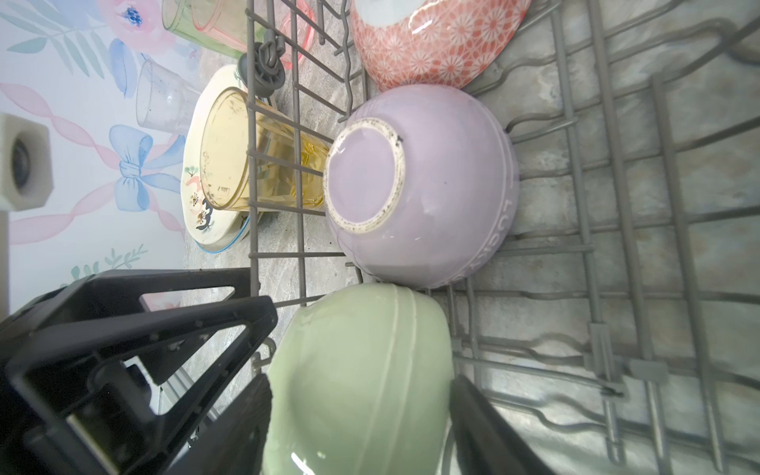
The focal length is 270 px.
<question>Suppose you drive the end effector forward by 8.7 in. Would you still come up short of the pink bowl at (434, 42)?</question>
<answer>no</answer>
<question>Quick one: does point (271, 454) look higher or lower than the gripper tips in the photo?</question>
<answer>lower</answer>
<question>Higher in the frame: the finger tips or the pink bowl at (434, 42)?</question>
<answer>the pink bowl at (434, 42)</answer>
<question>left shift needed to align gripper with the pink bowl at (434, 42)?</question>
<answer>no</answer>
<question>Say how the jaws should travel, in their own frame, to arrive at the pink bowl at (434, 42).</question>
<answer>1.7 in to the right; 4.4 in up; 4.5 in forward</answer>
